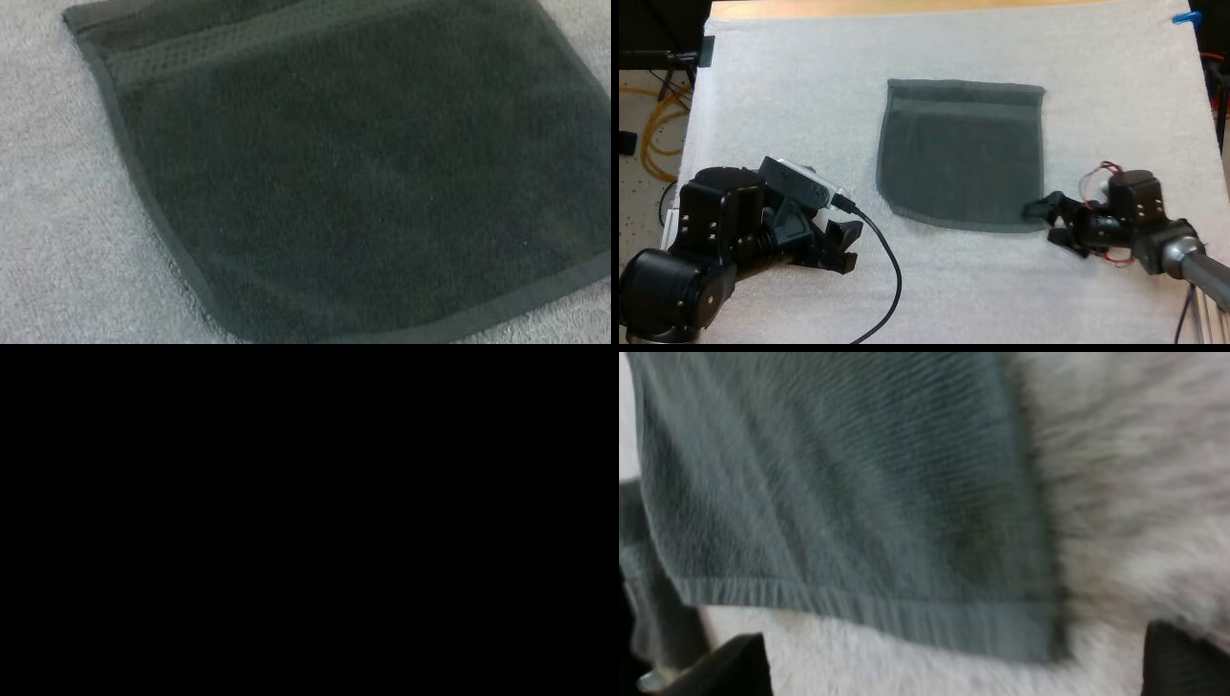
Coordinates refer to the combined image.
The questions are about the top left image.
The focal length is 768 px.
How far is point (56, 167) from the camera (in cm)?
40.5
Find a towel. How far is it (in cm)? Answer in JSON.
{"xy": [371, 167], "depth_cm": 44.3}
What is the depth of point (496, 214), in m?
0.438
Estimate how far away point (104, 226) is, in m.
0.399
